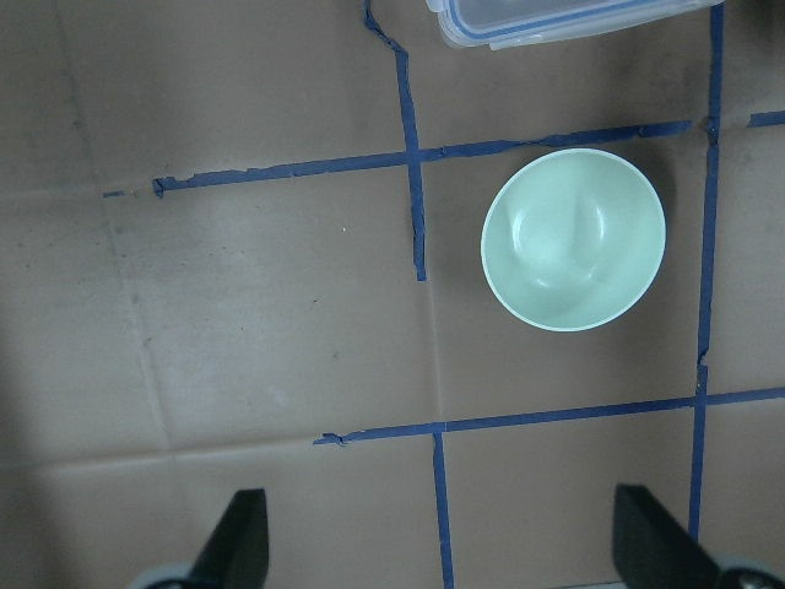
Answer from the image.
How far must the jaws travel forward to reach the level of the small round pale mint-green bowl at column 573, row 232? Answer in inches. The small round pale mint-green bowl at column 573, row 232: 12.1 inches.
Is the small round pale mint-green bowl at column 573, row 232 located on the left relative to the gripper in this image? no
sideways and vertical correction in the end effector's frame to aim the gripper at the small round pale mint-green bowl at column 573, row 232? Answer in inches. Aligning the claw with the small round pale mint-green bowl at column 573, row 232 in the end effector's frame takes 5.2 inches to the right and 3.2 inches up.
